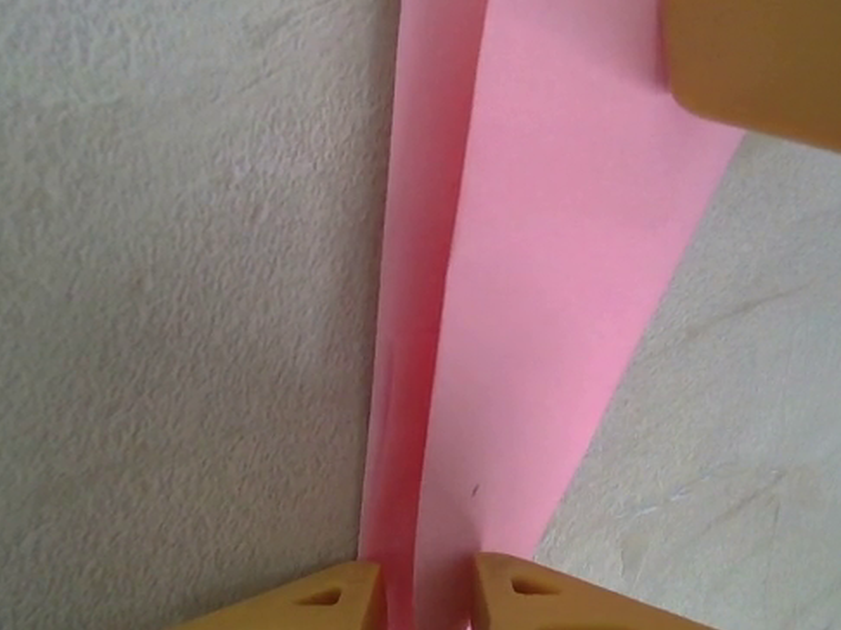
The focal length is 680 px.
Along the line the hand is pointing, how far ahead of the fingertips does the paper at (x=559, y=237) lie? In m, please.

0.021 m

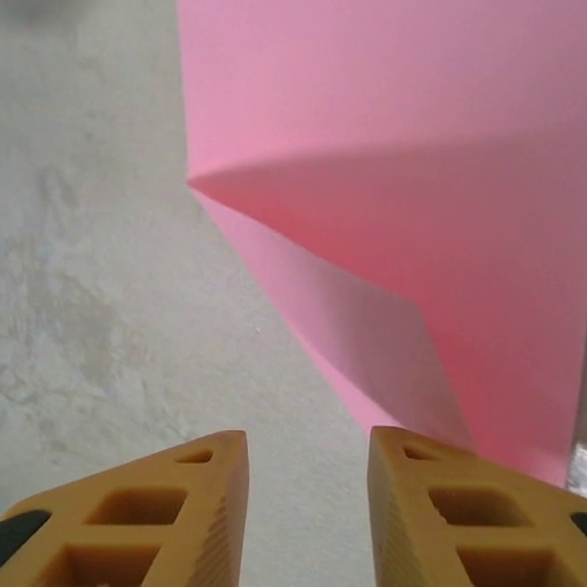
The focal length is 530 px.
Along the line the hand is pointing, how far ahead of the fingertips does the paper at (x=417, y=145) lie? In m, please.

0.037 m

